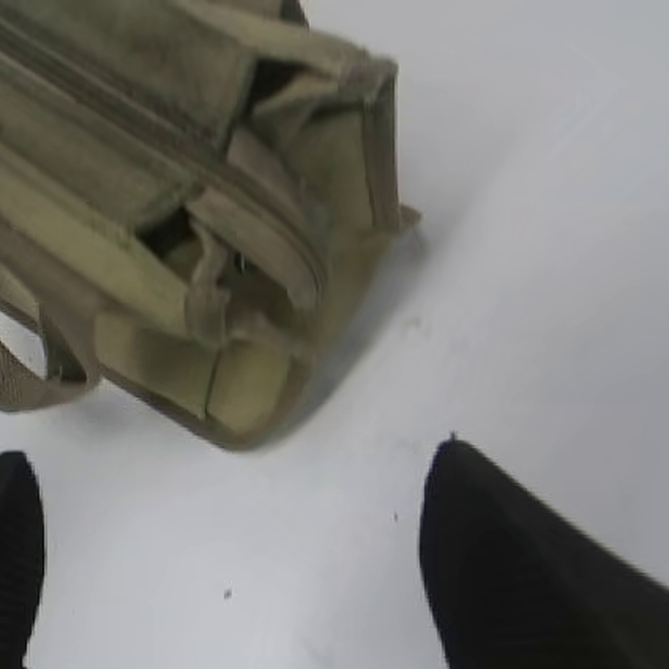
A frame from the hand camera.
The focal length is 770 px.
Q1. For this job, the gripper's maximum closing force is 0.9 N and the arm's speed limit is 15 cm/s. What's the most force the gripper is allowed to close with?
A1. The gripper's maximum closing force is 0.9 N.

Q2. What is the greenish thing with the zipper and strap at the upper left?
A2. A fabric bag

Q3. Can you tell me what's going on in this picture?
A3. An olive-green fabric bag with a strap lies on a white surface, with two black gripper fingers at the bottom of the view.

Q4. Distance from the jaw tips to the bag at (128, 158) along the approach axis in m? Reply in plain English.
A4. 0.166 metres ahead.

